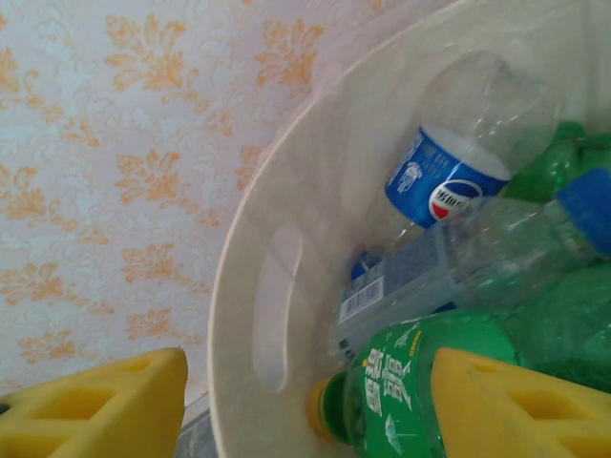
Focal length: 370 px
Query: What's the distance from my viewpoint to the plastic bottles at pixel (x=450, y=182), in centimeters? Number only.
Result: 19.4
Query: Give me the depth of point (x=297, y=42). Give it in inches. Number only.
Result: 10.4
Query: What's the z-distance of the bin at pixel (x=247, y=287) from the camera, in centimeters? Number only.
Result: 17.7
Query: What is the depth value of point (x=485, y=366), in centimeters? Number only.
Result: 8.0
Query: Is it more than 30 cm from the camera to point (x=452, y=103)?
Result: Nope.
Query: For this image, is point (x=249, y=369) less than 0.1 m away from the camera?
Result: Nope.
